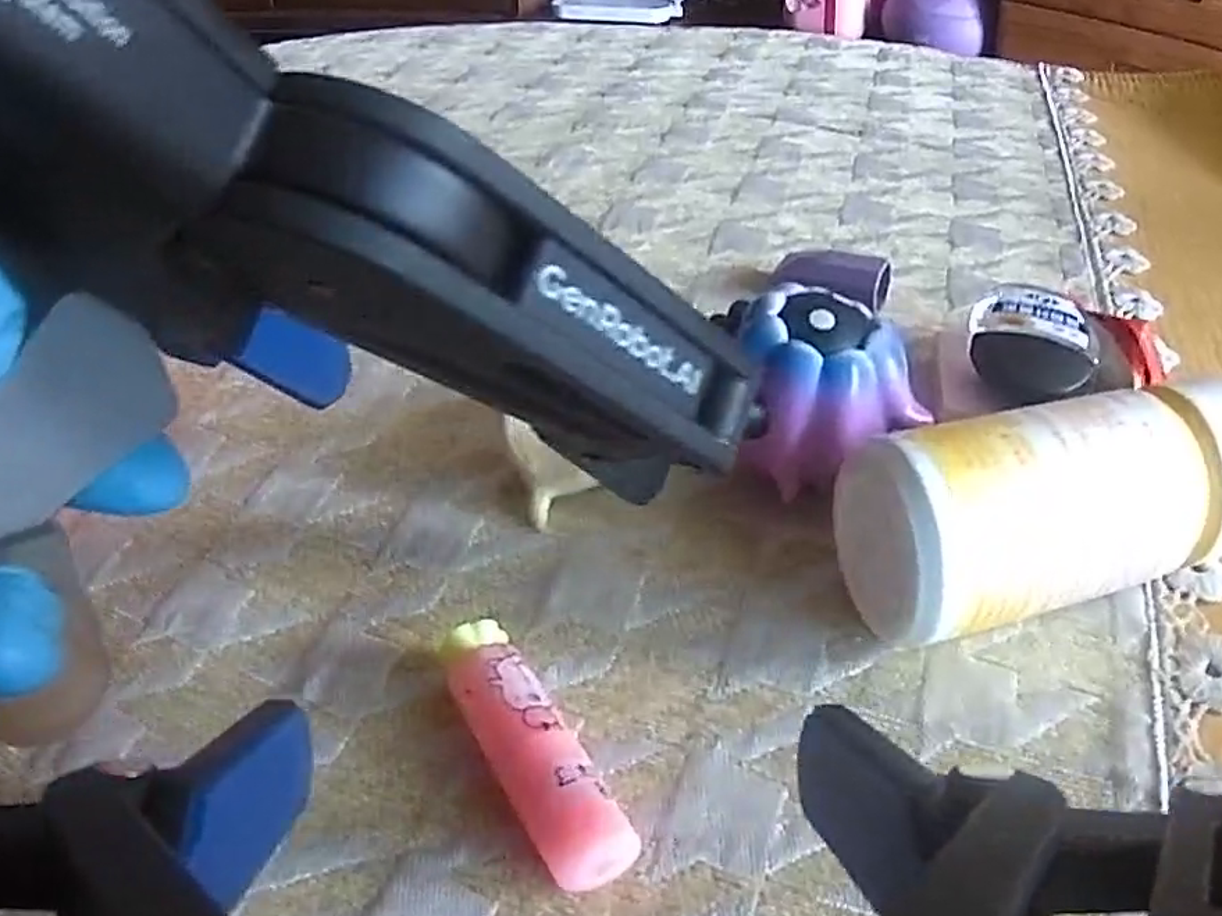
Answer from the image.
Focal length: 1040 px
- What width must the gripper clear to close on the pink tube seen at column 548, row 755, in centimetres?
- Roughly 1.8 cm
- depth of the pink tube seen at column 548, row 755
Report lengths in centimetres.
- Roughly 18.3 cm
